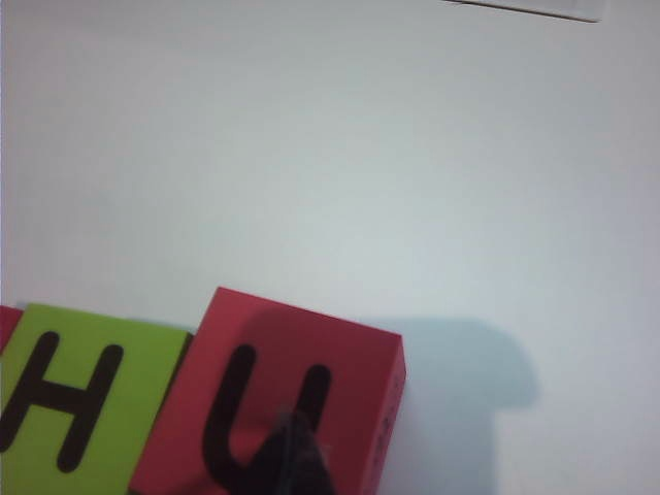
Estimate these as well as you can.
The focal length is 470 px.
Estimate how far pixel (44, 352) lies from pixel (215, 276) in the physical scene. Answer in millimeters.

approx. 68 mm

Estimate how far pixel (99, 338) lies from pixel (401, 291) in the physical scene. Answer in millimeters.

approx. 96 mm

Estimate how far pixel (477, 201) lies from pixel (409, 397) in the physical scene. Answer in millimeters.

approx. 78 mm

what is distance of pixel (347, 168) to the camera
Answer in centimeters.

approx. 19.6 cm

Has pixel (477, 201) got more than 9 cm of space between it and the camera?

yes

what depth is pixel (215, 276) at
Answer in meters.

approx. 0.180 m

